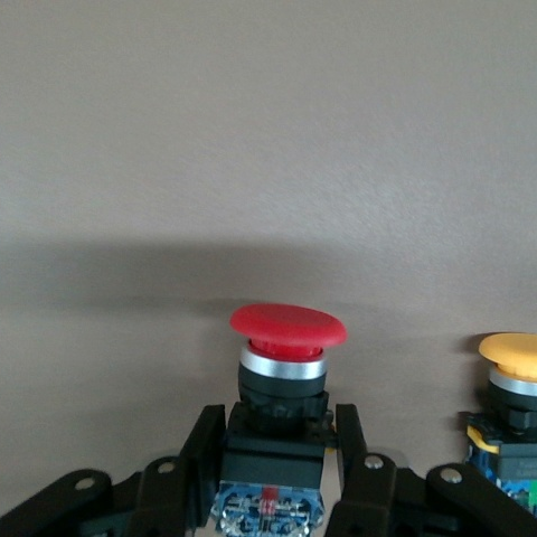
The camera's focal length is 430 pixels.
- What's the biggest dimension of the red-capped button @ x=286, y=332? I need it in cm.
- From one end to the other, the red-capped button @ x=286, y=332 is roughly 3.6 centimetres.
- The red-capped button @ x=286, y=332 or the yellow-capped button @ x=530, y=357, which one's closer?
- Of the red-capped button @ x=286, y=332 and the yellow-capped button @ x=530, y=357, the one nearer the lens is the red-capped button.
